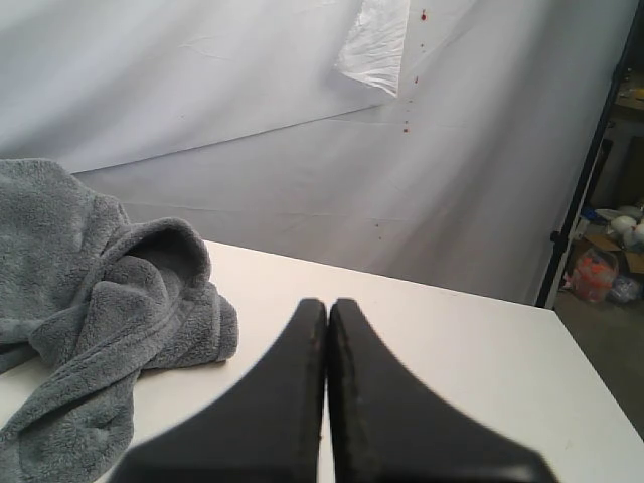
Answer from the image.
Find the towel. Give the pixel, then the depth in cm.
Answer: column 90, row 291, 44.5 cm
